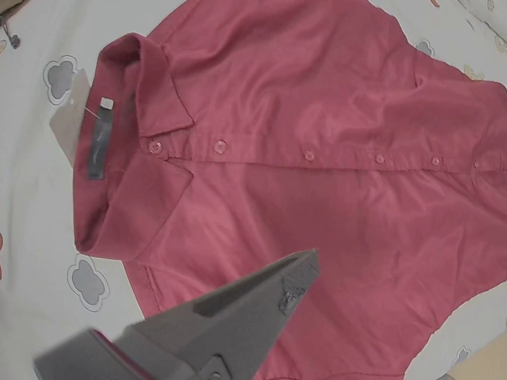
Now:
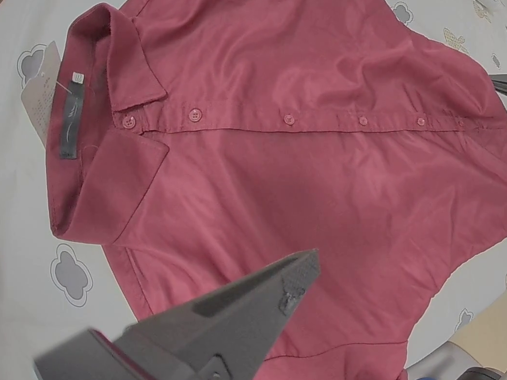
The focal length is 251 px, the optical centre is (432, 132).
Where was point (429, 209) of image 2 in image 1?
[437, 248]
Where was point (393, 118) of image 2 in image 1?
[409, 157]
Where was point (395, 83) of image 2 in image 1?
[413, 123]
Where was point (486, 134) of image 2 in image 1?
[499, 175]
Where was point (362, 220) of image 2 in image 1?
[372, 256]
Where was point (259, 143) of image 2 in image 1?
[279, 178]
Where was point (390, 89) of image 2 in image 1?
[408, 129]
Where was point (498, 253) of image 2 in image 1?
[501, 292]
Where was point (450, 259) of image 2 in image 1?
[453, 298]
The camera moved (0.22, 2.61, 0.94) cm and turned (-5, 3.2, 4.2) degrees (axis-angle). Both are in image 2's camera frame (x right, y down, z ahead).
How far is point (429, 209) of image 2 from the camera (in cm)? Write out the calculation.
Same point in image 1: (437, 248)
Lens distortion: too large to triangulate
Depth by eye: about 32.3 cm
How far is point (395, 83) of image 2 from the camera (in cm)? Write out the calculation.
Same point in image 1: (413, 123)
Lens distortion: small
Without the rotation = (413, 123) rotated by (5, -3.2, -4.2) degrees = (397, 103)
Disparity in y = 103 - 83 = 20 px
Pixels from centre = 103 - 132 = -29 px
Depth = (focal length * move down - pixels from centre * move ahead) / disparity = (251 * 2.61 - (-29) * 0.94) / 20 = (655.11 - (-27.26)) / 20 = 682.37 / 20 = 34.1 cm
